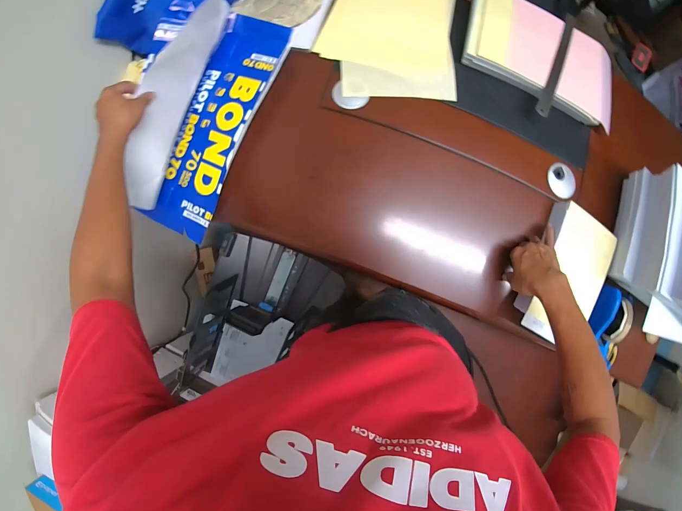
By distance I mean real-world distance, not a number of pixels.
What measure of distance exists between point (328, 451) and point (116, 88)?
543 mm

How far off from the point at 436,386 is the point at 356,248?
0.354m

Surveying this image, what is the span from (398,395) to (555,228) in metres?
0.436

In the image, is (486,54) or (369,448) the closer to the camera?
(369,448)

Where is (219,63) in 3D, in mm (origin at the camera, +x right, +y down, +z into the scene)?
(-234, -400, 563)

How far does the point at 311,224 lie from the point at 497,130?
16.50 inches

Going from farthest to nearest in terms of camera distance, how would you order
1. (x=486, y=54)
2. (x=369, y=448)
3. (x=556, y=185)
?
(x=556, y=185)
(x=486, y=54)
(x=369, y=448)

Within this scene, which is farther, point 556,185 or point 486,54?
point 556,185

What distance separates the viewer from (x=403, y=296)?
520 millimetres

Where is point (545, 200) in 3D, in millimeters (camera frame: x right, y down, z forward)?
(402, -113, 554)

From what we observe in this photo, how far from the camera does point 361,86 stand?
568 millimetres

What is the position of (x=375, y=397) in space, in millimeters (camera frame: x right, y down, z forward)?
(32, 122, 268)

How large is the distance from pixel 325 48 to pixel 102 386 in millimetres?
653

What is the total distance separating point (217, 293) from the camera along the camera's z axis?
0.930 m

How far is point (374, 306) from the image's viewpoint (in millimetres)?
510

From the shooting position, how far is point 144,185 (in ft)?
1.708

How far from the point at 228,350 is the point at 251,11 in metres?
0.952

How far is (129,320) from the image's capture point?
25.3cm

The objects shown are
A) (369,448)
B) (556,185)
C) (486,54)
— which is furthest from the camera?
(556,185)

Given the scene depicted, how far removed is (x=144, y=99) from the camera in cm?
41.9

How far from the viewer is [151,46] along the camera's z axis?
20.22 inches

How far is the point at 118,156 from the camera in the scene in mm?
350
